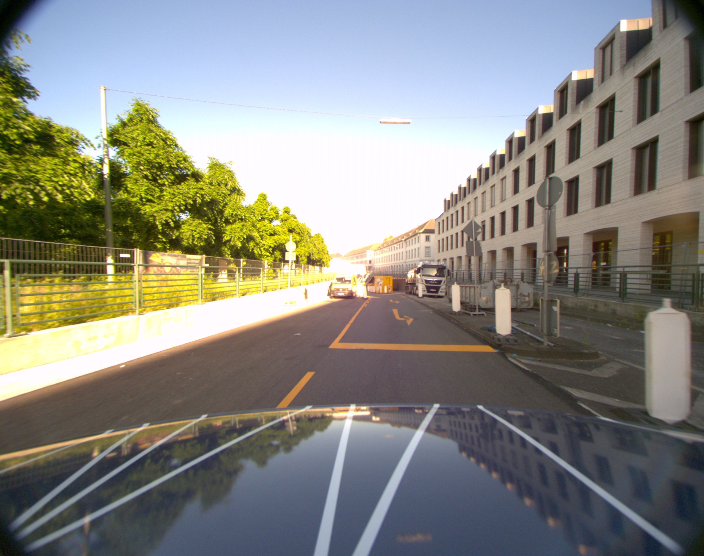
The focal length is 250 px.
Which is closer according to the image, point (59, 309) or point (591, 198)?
point (59, 309)

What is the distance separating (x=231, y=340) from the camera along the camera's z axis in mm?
7112

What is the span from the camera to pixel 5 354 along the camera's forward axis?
3787 mm

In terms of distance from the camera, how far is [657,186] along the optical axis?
11.8 metres

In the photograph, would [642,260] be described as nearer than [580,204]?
Yes

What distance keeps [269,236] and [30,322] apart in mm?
24265

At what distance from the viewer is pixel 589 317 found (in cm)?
945

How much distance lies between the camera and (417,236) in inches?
2673

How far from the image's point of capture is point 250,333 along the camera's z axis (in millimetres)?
7973

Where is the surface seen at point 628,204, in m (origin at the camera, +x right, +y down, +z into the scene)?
(14.81, -4.08, 13.29)

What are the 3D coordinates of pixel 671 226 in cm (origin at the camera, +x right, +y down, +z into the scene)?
(1747, -296, 1357)

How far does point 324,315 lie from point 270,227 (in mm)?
17754

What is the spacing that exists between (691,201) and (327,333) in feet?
53.4

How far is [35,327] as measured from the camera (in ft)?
16.1

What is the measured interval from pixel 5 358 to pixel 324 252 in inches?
2111

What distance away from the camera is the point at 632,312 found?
7.82m

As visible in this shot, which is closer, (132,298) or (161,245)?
(132,298)

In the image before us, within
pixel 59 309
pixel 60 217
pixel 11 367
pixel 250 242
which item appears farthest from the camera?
pixel 250 242

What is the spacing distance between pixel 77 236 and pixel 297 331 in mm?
18461

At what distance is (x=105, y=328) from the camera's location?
17.1 ft

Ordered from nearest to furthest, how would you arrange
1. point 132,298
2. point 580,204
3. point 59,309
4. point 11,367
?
point 11,367
point 59,309
point 132,298
point 580,204

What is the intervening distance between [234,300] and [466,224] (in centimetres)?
3615

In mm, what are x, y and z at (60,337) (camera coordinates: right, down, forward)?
(-5333, 1030, 4509)
